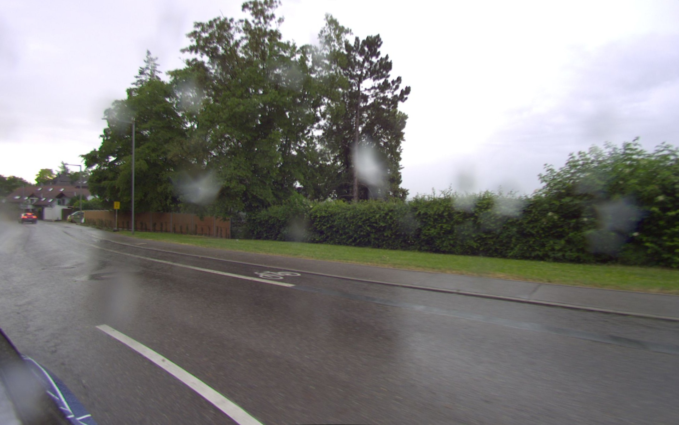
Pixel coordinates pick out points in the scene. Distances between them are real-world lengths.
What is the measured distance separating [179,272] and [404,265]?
22.6 ft

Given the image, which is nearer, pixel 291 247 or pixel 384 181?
pixel 291 247

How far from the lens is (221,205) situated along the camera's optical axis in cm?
2142

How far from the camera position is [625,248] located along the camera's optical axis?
34.7 ft

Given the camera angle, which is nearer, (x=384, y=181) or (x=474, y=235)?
(x=474, y=235)

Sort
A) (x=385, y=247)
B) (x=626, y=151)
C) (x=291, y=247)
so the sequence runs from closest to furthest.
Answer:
(x=626, y=151) → (x=385, y=247) → (x=291, y=247)

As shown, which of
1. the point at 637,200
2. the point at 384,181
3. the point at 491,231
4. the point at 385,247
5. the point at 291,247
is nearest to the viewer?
the point at 637,200

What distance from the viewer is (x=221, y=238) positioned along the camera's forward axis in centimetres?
3021

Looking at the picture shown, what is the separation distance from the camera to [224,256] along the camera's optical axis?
1478cm

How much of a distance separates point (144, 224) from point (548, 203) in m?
33.7

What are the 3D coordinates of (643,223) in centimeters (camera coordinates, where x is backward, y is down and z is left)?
(-1004, 33, -879)

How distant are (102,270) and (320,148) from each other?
22796mm

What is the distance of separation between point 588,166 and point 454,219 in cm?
459

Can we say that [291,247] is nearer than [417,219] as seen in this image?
No

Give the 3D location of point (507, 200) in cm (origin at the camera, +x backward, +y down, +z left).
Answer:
(-1358, -42, -666)

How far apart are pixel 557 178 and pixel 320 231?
10872 mm

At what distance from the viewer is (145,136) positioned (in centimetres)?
3264

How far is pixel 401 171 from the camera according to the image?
129 feet

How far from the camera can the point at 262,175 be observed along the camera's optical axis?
21410mm

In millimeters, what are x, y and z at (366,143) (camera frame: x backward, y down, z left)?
(-35326, -6552, -3247)

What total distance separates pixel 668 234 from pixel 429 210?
735cm

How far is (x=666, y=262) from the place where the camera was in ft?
32.9

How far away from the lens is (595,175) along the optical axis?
36.0 ft
